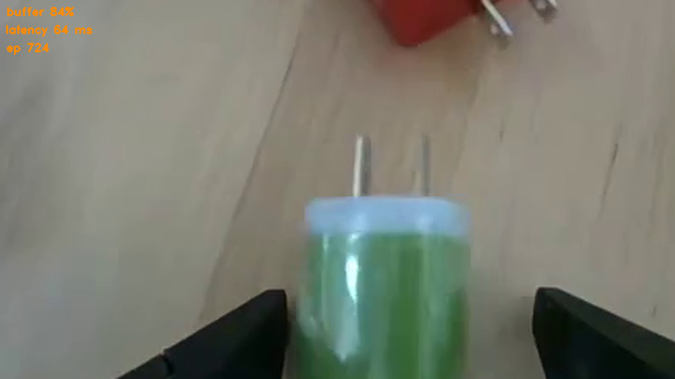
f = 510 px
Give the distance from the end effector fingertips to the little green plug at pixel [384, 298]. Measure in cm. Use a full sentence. The distance separating the little green plug at pixel [384, 298] from the fingertips is 2.3 cm.
